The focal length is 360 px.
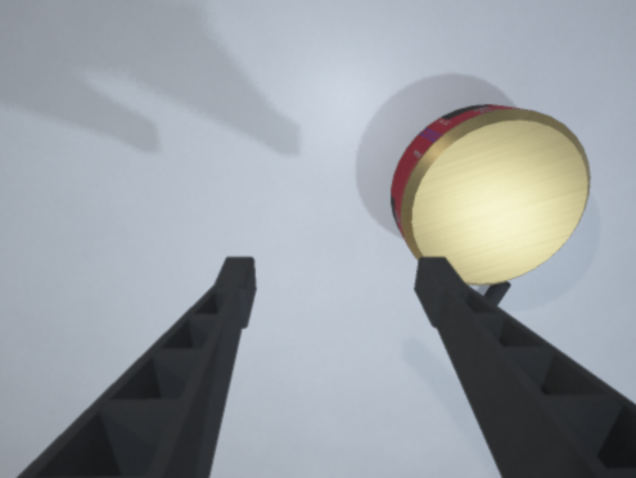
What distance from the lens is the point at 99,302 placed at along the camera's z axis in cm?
22.2

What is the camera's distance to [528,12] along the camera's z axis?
0.16 meters

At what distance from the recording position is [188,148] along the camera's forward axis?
0.18 metres

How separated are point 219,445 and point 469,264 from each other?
23.7 centimetres

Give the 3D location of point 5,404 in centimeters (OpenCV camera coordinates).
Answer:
(-22.8, 12.0, 25.8)

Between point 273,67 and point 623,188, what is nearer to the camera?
point 273,67

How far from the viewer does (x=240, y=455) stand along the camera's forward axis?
11.15 inches

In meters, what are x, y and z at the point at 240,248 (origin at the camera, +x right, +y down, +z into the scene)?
(-0.045, 0.006, 0.207)

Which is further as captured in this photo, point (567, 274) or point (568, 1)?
point (567, 274)

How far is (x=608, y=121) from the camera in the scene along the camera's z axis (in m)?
0.18

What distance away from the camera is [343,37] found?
0.533ft

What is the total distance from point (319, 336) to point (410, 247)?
0.10 meters

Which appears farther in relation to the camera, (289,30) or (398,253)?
(398,253)

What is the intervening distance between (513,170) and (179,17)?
0.16 m

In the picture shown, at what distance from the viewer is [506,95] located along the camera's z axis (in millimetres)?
173

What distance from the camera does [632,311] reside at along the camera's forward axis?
0.742 ft

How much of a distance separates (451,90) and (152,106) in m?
0.15
